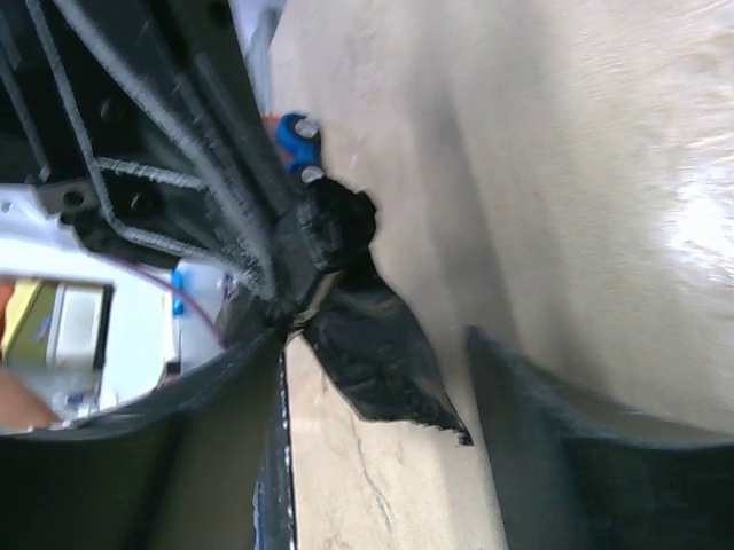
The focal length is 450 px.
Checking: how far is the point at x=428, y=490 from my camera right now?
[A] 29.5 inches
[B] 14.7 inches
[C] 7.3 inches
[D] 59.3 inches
[C]
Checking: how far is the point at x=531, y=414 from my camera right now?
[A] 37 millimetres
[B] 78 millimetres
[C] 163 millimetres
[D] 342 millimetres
[B]
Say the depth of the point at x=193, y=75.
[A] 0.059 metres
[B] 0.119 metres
[B]
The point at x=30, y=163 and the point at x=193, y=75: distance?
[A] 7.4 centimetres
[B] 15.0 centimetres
[A]
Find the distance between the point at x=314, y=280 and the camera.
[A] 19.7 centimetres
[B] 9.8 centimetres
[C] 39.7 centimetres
[B]
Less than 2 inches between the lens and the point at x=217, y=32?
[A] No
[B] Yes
[A]
